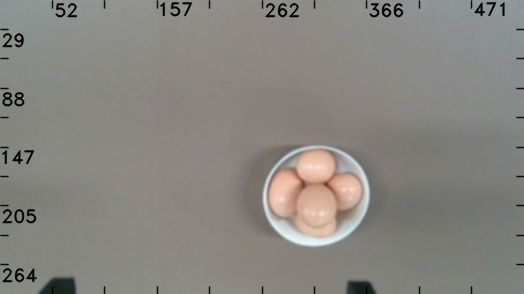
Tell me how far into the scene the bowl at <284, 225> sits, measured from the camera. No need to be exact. roughly 21 inches
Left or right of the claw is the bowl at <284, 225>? right
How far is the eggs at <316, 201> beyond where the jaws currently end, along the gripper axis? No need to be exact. roughly 12 inches
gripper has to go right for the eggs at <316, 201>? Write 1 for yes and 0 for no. 1
